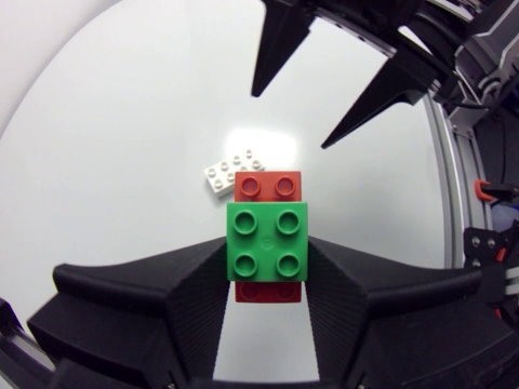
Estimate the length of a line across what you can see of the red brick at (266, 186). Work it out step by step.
Physical span ≈ 3.2 cm
Edge pixels: (235, 186), (301, 186)
Apparent span = 301 − 235 = 66 px
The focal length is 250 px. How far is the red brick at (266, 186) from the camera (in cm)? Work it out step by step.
Depth = focal length × physical span ÷ apparent span = 250 × 3.2 ÷ 66 = 12.1 cm
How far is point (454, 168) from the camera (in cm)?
27.1
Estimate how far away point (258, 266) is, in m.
0.09
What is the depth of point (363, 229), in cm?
27.1
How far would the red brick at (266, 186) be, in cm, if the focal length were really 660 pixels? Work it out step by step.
Depth = focal length × physical span ÷ apparent span = 660 × 3.2 ÷ 66 = 32.0 cm
